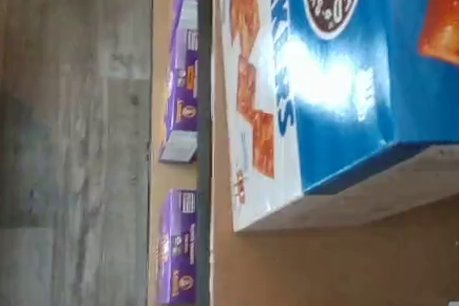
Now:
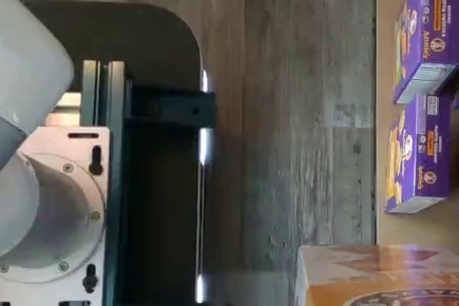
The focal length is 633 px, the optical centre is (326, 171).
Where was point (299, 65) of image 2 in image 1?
[70, 12]
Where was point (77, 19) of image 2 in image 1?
out of view
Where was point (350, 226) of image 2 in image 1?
[126, 179]
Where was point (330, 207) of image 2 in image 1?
[104, 160]
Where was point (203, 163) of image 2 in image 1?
out of view
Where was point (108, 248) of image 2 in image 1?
out of view
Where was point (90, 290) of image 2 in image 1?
out of view
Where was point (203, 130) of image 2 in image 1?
out of view
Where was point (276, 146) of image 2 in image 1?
[43, 94]
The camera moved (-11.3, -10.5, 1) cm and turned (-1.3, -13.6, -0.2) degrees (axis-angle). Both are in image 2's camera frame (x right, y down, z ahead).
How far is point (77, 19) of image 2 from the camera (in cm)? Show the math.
Same point in image 1: out of view, so can't triangulate
Depth by eye ≈ 75.0 cm
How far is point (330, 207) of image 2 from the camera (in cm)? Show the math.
Same point in image 1: (104, 160)
Lens distortion: small
With the camera's turn undone = (104, 160) rotated by (1.3, 13.6, 0.2) degrees = (263, 146)
Parallax in x = 263 − 330 = -67 px
Pixels from centre = 263 − 326 = -63 px
Depth = (focal length × move right − pixels from centre × move ahead) ÷ parallax = (633 × (-11.3) − (-63) × 1) ÷ (-67) = (-7152.9 − (-63)) ÷ (-67) = -7089.9 ÷ (-67) = 105.8 cm
